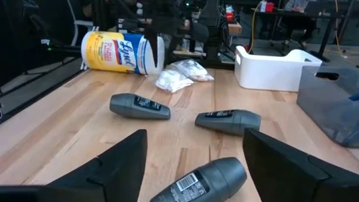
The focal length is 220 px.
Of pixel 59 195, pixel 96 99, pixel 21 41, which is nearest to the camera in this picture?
pixel 59 195

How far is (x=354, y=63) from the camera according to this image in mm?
3452

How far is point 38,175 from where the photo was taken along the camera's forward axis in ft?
0.906

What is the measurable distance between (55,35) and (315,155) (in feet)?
2.778

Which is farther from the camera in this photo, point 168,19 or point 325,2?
point 325,2

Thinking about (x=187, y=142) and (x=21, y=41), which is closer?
(x=187, y=142)

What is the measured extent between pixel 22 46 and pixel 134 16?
2.766m

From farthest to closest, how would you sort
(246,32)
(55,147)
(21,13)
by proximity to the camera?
(246,32)
(21,13)
(55,147)

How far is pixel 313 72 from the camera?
0.483 m

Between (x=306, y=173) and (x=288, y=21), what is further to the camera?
(x=288, y=21)

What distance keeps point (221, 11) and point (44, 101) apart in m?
0.512

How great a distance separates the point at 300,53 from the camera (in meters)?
0.612

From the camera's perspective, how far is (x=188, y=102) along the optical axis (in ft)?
1.569

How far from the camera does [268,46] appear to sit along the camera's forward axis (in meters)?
4.180

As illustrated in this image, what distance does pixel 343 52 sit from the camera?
3.925 meters

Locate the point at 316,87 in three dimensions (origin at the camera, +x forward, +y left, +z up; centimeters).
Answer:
(41.5, -26.2, 2.6)

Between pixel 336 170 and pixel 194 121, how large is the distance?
1.148ft

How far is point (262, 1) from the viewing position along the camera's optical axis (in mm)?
3488

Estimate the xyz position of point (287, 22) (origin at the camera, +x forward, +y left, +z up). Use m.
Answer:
(3.810, -1.896, 1.367)

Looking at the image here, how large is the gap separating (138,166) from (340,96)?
379mm

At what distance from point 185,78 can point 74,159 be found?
1.100 feet

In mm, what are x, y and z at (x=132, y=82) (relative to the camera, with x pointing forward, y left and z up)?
(566, 121, 48)

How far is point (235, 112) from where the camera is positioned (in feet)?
1.199
